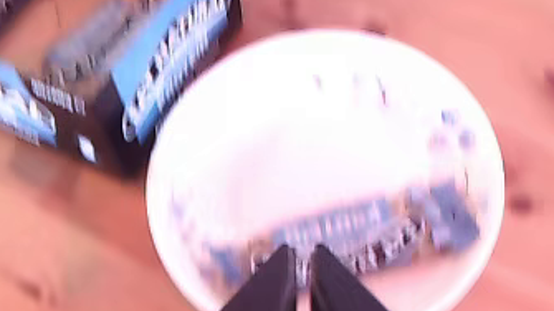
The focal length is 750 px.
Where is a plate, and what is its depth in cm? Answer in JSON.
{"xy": [310, 123], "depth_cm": 45.6}
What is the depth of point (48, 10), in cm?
53.8
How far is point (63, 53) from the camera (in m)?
0.488
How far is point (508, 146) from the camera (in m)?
0.449
